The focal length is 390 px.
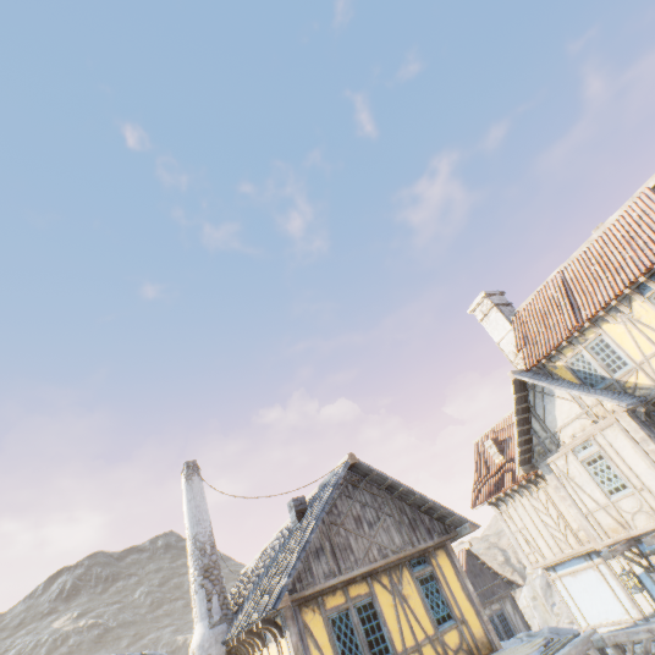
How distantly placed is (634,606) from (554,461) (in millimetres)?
5587

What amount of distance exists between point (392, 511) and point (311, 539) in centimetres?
333

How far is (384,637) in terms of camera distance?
33.6ft

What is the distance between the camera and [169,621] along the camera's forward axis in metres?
75.9

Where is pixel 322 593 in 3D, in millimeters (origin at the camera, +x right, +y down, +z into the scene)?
(-168, 6931, 10291)

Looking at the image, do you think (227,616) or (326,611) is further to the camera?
(227,616)

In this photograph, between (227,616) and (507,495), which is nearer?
(227,616)

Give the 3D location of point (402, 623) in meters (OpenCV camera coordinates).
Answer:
(1.98, 7.93, 10.63)

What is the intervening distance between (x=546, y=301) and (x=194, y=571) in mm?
17079

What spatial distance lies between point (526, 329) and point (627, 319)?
4.21 metres

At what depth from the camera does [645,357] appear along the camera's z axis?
41.3 feet

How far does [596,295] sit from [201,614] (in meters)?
17.3

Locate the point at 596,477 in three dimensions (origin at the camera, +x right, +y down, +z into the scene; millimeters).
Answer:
(9031, 5044, 13484)

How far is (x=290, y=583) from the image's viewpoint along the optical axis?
9.95 metres

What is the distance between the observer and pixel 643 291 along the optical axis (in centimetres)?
1263

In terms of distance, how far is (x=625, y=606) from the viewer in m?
14.7

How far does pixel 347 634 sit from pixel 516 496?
10952mm

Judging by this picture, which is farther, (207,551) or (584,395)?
(207,551)

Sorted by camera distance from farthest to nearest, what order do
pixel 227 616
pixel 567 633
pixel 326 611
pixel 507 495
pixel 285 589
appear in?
pixel 567 633 > pixel 507 495 > pixel 227 616 > pixel 326 611 > pixel 285 589

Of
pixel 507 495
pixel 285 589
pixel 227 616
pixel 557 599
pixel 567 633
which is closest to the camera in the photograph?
pixel 285 589

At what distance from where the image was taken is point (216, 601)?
1317 cm

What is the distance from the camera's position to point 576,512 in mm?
14187

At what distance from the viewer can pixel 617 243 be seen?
14261 millimetres
